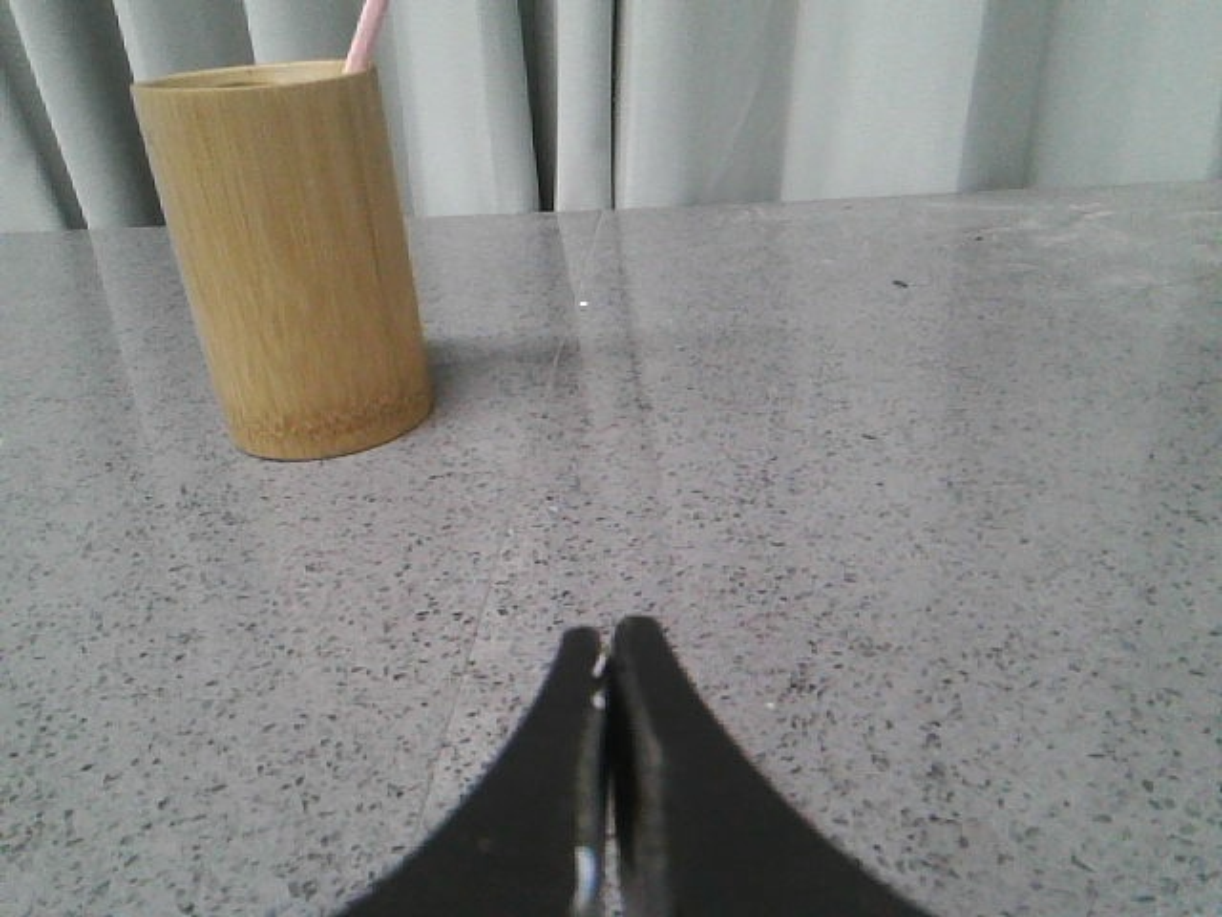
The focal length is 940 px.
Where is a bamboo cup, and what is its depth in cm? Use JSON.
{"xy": [293, 260], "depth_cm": 30.7}
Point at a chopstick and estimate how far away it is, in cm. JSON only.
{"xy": [365, 31], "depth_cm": 31.3}
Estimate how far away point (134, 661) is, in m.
0.247
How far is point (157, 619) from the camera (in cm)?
26.3
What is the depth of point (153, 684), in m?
0.239
